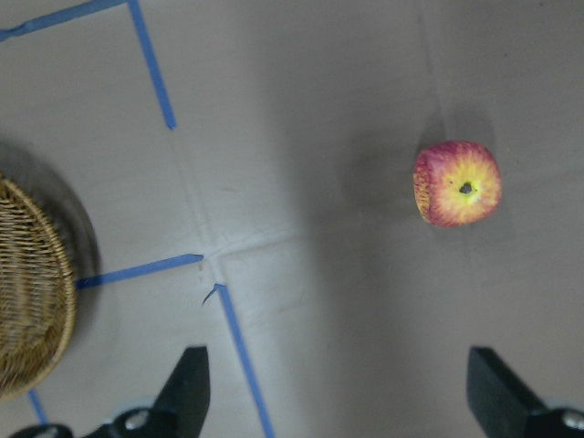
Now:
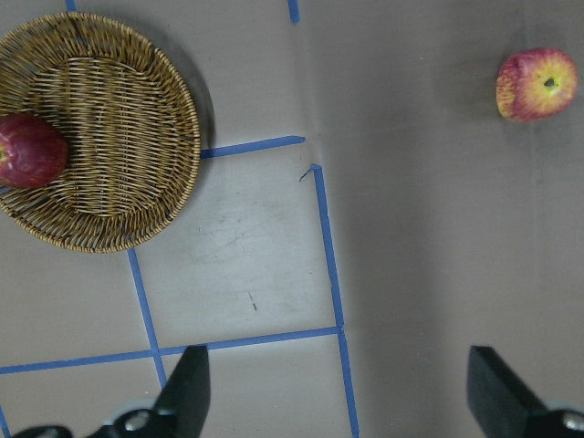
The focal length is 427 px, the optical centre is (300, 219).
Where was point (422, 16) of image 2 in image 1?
[317, 110]
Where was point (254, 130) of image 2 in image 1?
[143, 251]
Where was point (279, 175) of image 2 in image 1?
[179, 299]
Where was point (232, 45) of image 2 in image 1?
[105, 161]
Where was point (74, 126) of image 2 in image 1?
out of view
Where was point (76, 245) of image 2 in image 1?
out of view
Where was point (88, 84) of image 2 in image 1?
out of view
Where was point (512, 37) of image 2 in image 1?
[428, 123]
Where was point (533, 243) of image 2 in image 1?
hidden
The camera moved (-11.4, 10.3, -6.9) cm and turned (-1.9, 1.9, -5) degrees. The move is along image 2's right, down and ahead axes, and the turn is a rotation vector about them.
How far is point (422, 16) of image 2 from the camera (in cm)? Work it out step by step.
In image 1: (317, 110)
Lens distortion: small
Without the rotation = (317, 110) rotated by (1.9, -1.9, 5) degrees = (313, 96)
Parallax in x = 313 - 422 = -109 px
Pixels from centre = 313 - 300 = 13 px
Depth = (focal length · move right - pixels from centre · move ahead) / parallax = (427 · (-11.4) - 13 · (-6.9)) / (-109) = (-4867.8 - (-89.7)) / (-109) = -4778.1 / (-109) = 43.8 cm
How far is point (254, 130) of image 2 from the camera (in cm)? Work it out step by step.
In image 1: (143, 251)
Lens distortion: small
Without the rotation = (143, 251) rotated by (1.9, -1.9, 5) degrees = (125, 223)
Parallax in x = 125 - 254 = -129 px
Pixels from centre = 125 - 300 = -175 px
Depth = (focal length · move right - pixels from centre · move ahead) / parallax = (427 · (-11.4) - (-175) · (-6.9)) / (-129) = (-4867.8 - 1207.5) / (-129) = -6075.3 / (-129) = 47.1 cm
